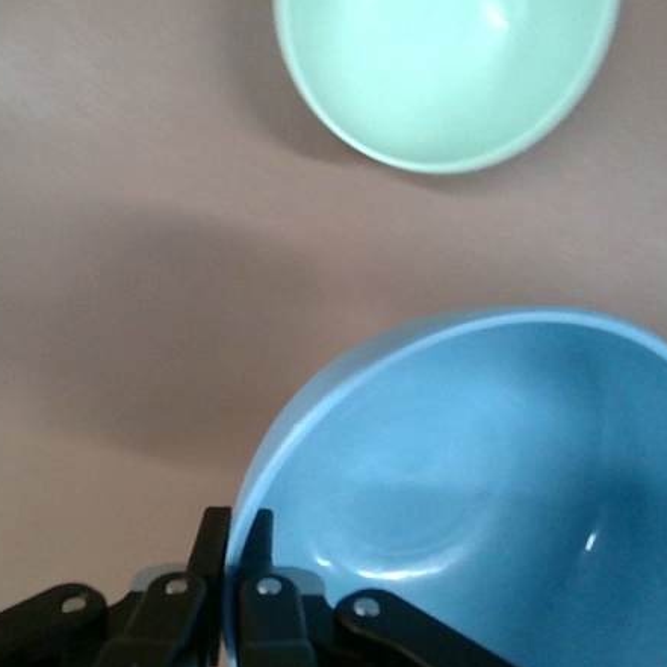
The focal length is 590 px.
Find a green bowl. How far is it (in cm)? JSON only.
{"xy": [442, 71], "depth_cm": 28.2}
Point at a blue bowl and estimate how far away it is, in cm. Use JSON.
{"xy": [527, 472], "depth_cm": 18.9}
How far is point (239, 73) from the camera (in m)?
0.293
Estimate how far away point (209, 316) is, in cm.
32.5
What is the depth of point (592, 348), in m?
0.159
